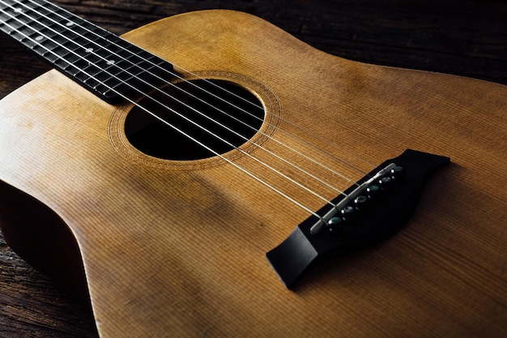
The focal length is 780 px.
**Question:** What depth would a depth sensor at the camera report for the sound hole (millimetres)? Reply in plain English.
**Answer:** The range from the camera to the sound hole is 592 millimeters.

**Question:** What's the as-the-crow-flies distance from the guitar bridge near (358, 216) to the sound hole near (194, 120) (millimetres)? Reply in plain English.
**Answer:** Straight-line distance, the guitar bridge near (358, 216) to the sound hole near (194, 120): 189 millimeters.

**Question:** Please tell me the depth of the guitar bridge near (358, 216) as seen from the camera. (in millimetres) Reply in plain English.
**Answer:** The depth at the guitar bridge near (358, 216) is 449 millimeters.

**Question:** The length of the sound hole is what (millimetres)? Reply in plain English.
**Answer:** Based on the photo, the length of the sound hole is estimated at 104 millimeters.

